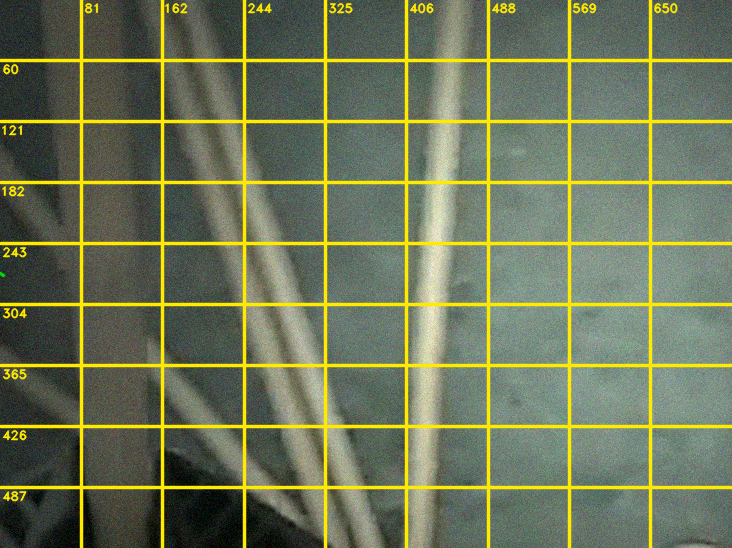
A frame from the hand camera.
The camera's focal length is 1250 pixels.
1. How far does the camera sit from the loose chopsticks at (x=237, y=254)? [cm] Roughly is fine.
31
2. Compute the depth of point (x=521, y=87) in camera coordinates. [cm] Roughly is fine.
35
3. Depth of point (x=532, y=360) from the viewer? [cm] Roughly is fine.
35
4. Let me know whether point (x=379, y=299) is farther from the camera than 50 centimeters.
no
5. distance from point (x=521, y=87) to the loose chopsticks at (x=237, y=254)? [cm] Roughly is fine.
10
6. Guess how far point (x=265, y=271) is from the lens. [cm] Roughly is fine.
32
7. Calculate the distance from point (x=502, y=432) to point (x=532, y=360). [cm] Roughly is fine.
2
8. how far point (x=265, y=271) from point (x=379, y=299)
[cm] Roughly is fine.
3
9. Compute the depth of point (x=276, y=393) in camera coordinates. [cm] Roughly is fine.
31
